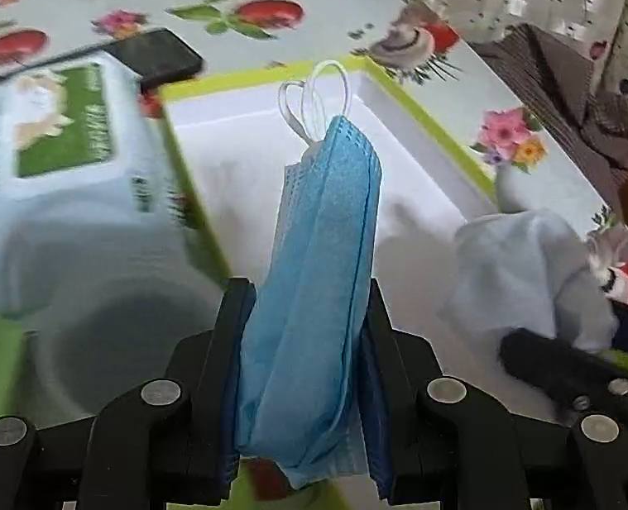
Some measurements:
For the spot at (425, 495) versus the spot at (434, 32), closer to the camera is the spot at (425, 495).
From the viewpoint of this photo, the spot at (299, 153) is 31.6 centimetres away.
The estimated distance from the spot at (425, 495) to the spot at (397, 46) is 39.5 centimetres.
Ranking the spot at (397, 46) and the spot at (533, 191) by depth, the farther comes out as the spot at (397, 46).
The vector from the spot at (297, 251) to the spot at (434, 32) has a length of 35.0 centimetres.
